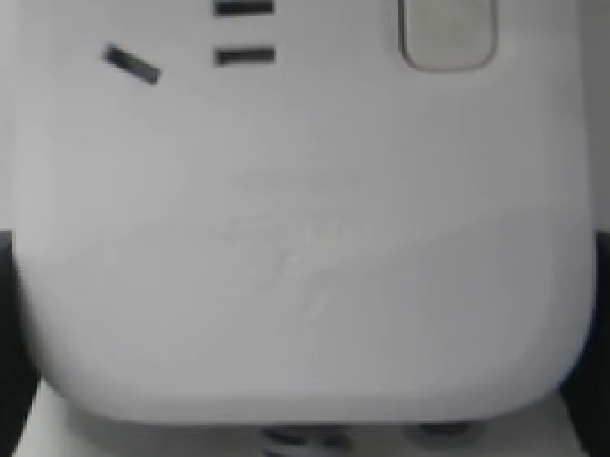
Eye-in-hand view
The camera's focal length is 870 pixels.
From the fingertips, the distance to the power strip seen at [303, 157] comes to 30 millimeters.
